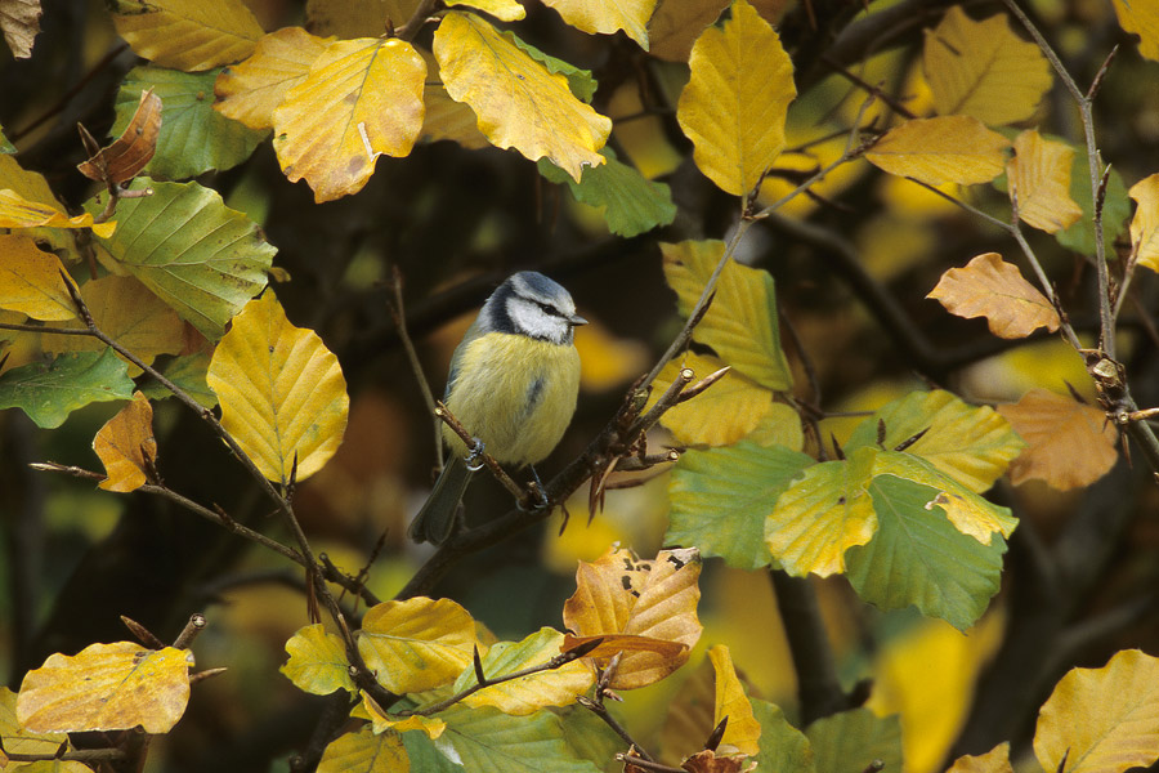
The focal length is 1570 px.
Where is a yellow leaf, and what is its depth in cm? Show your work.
Position in the image: (280, 391)
Edges: (249, 303), (308, 476)
Size in pixels = √((308 − 249)² + (476 − 303)²) = 183 px
Actual size ≈ 6.7 cm
Distance = focal length × actual size ÷ size in pixels = 1570 × 6.7 ÷ 183 = 57.5 cm
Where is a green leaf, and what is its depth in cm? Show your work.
Position in the image: (188, 251)
Edges: (98, 197), (256, 293)
Size in pixels = √((256 − 98)² + (293 − 197)²) = 185 px
Actual size ≈ 7.1 cm
Distance = focal length × actual size ÷ size in pixels = 1570 × 7.1 ÷ 185 = 60.3 cm
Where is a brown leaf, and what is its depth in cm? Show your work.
Position in the image: (996, 298)
Edges: (942, 276), (1057, 321)
Size in pixels = √((1057 − 942)² + (321 − 276)²) = 123 px
Actual size ≈ 4.8 cm
Distance = focal length × actual size ÷ size in pixels = 1570 × 4.8 ÷ 123 = 61.3 cm
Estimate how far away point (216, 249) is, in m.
0.601
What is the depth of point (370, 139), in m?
0.556
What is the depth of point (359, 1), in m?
0.638
